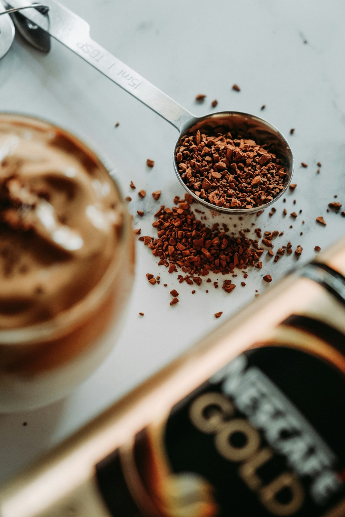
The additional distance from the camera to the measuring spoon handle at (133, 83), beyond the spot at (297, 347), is 7.1 cm.
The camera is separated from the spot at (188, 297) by 25.7 cm.
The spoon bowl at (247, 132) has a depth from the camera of 27.5 cm.
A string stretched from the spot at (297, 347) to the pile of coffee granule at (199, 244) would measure 7.2 cm.
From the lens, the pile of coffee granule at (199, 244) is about 26.2 cm away.
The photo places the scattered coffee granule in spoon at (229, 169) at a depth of 26.7 cm.
